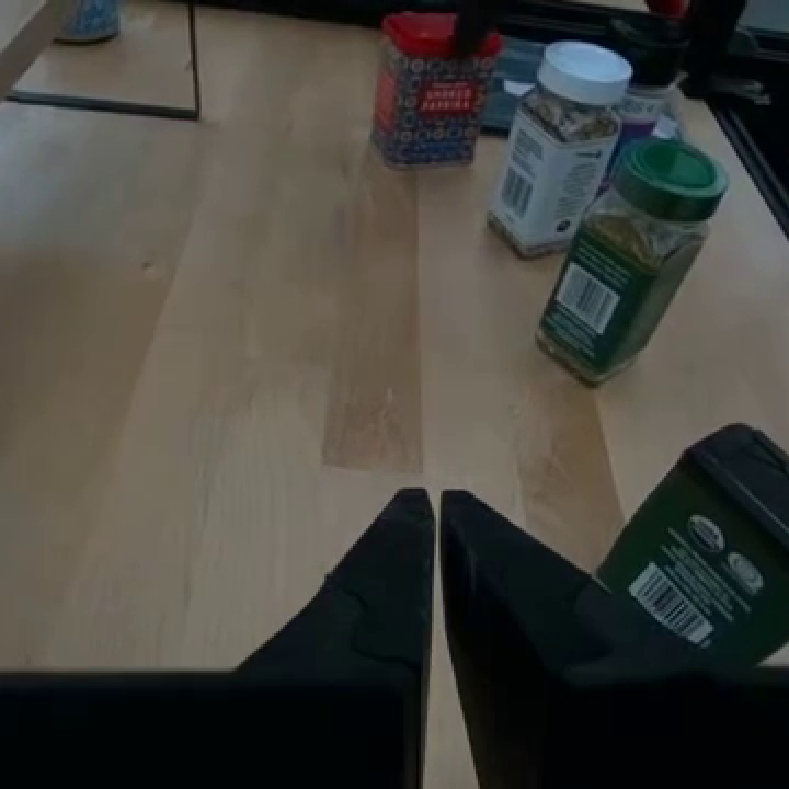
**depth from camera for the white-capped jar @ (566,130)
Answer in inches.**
Around 14.1 inches.

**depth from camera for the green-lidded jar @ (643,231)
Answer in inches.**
Around 11.4 inches.

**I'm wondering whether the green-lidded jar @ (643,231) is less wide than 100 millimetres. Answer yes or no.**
yes

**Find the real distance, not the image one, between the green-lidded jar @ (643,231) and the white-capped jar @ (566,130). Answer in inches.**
3.7 inches

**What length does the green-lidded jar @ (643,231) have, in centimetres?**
I'd put the green-lidded jar @ (643,231) at 11.0 centimetres.

